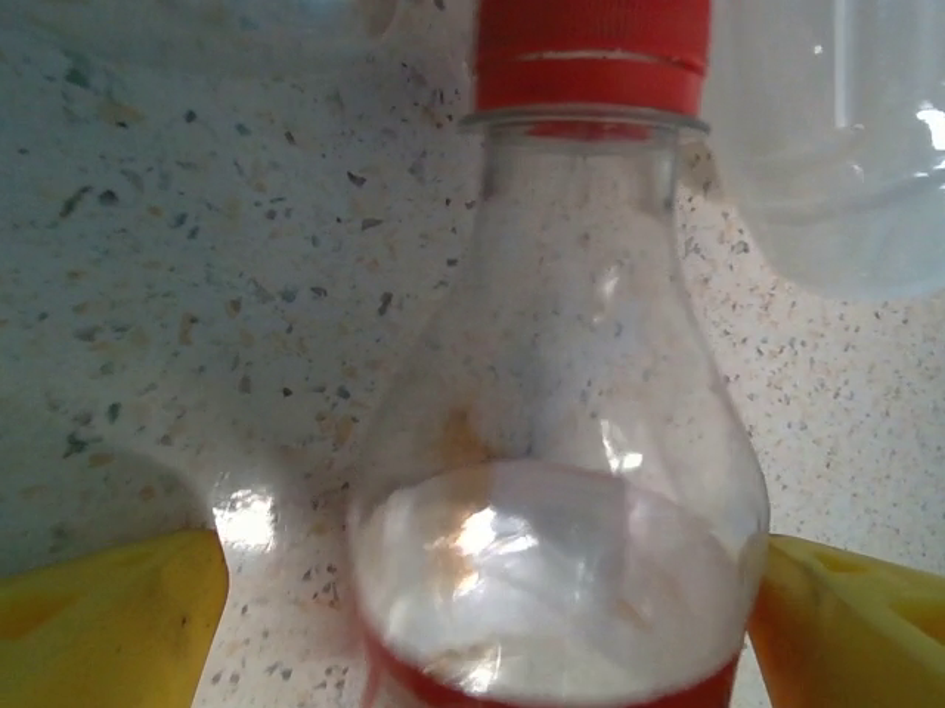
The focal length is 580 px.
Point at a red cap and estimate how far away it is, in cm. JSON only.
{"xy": [614, 52], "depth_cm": 6.6}
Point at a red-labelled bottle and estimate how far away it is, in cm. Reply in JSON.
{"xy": [558, 516], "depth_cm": 7.7}
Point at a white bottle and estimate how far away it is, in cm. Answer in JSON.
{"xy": [824, 111], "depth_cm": 8.3}
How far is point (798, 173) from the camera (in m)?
0.093
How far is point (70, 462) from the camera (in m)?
0.085
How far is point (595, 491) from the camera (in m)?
0.080
